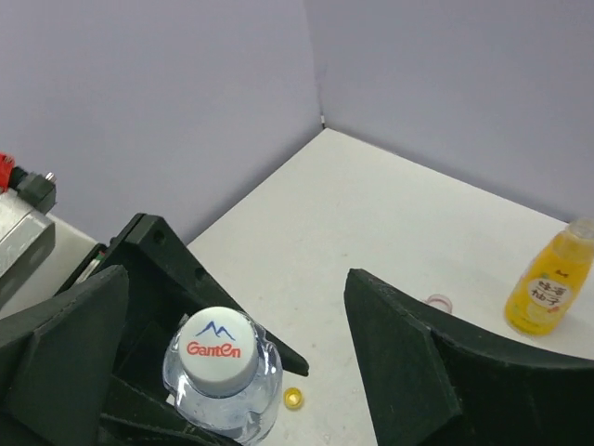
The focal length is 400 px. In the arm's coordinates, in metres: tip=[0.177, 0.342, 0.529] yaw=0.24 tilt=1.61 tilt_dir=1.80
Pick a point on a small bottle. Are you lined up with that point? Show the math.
Small bottle: pixel (222, 361)
Going straight down, the gripper lands at: (264, 333)
Error right in the picture: about -0.013 m
Error up in the picture: about -0.020 m
Picture right, in the arm's axes = (cos(yaw), sin(yaw)) = (cos(0.24), sin(0.24)) = (0.971, 0.238)
Picture up, in the arm's axes = (-sin(yaw), cos(yaw)) = (-0.238, 0.971)
Move = error right * picture right + error up * picture up = -0.013 * (0.971, 0.238) + (-0.020) * (-0.238, 0.971) = (-0.008, -0.023) m
New position = tip + move = (0.177, 0.342) + (-0.008, -0.023) = (0.169, 0.319) m
Length of the move = sqrt((-0.008)^2 + (-0.023)^2) = 0.024 m
Lined up (within 0.02 m)? 0.024 >= 0.02, so no
